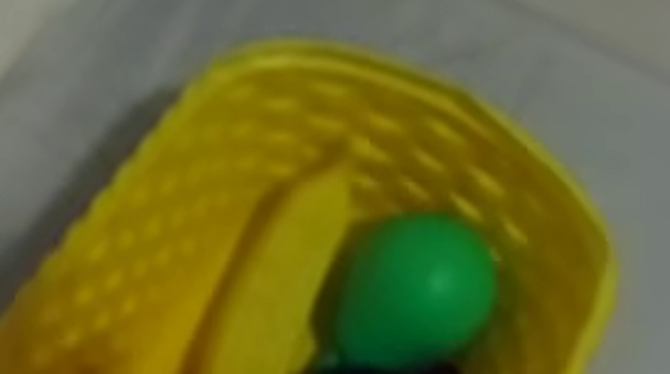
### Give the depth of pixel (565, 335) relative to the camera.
14.5 inches

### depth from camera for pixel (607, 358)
18.3 inches

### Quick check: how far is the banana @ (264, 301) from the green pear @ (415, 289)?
2.7 inches

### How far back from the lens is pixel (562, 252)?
15.5 inches

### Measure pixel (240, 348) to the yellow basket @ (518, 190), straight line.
5.4 inches

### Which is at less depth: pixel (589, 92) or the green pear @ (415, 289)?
the green pear @ (415, 289)

